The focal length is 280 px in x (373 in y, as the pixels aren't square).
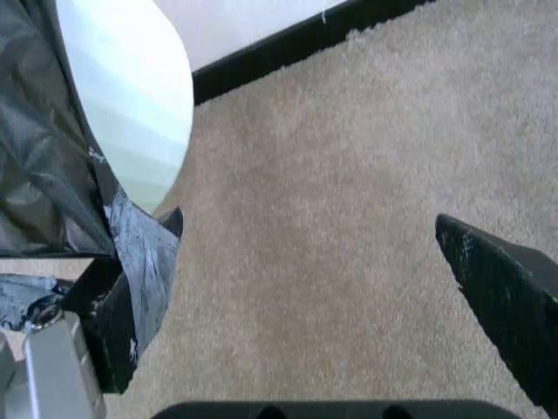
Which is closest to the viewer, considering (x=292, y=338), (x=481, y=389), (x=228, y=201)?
(x=481, y=389)

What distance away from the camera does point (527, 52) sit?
1.328ft

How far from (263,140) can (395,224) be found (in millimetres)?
234

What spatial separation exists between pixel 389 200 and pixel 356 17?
26.0 centimetres

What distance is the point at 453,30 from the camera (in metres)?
0.453

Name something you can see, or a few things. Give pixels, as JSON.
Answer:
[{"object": "trash bin", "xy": [130, 97]}]

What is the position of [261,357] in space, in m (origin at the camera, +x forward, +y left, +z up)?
(0.354, 0.019, -0.136)

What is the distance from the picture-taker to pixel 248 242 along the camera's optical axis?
0.420 meters

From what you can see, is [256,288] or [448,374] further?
[256,288]

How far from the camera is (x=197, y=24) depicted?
45.7 cm

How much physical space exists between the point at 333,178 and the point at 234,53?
250 mm

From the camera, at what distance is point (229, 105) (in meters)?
0.534

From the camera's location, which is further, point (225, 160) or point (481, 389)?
point (225, 160)

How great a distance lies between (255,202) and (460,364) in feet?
0.987

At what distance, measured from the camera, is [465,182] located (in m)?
0.367

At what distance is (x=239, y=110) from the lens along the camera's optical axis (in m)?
0.523

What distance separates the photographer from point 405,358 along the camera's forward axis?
30.9cm

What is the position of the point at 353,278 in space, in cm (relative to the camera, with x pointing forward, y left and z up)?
(36.1, -9.8, -6.3)
